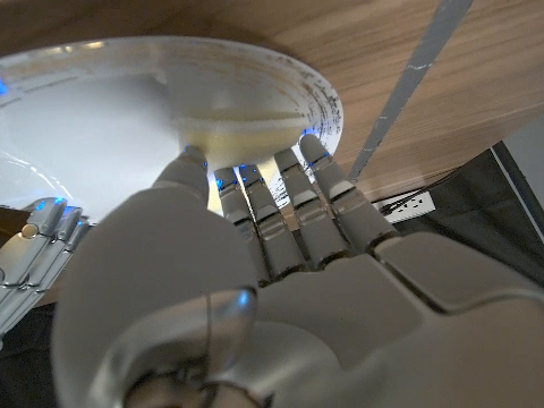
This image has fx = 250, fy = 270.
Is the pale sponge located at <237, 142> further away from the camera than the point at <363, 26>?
Yes
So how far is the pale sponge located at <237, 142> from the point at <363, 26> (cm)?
7.6 cm
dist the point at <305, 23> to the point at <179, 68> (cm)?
5.4 cm
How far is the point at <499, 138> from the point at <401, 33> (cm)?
30.0 cm
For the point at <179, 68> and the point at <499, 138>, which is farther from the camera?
The point at <499, 138>
